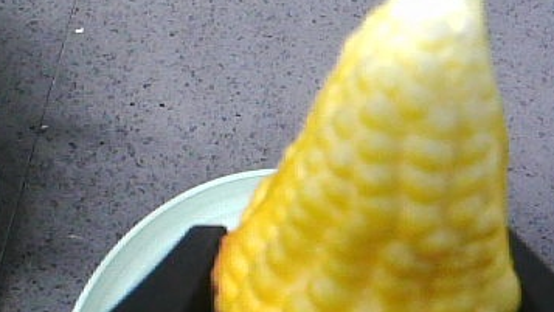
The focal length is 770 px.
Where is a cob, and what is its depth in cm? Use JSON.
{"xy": [365, 281], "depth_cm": 8.5}
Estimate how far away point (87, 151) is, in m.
0.408
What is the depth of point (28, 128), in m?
0.409
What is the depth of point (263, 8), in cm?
44.7
